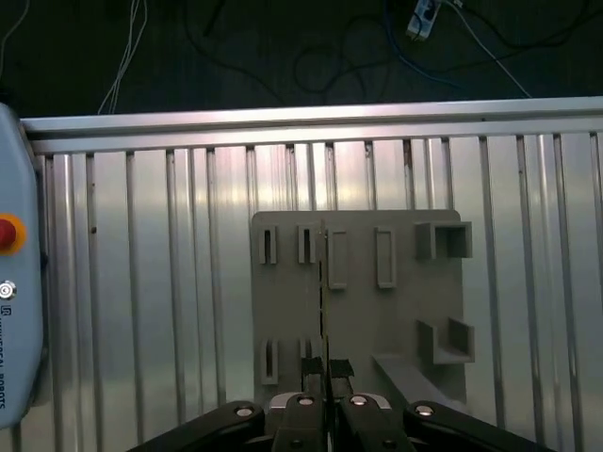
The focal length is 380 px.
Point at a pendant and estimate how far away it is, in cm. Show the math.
Position in the image: (19, 283)
Opposite edges: (22, 129), (22, 417)
Span in the image = 417 − 129 = 288 px
Actual span ≈ 26.2 cm
Distance = focal length × actual span / span in the image = 380 × 26.2 / 288 = 34.6 cm
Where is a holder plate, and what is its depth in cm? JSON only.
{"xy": [396, 312], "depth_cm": 36.4}
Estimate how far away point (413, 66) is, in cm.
124.5
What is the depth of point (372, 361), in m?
0.36
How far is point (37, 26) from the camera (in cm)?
123.1
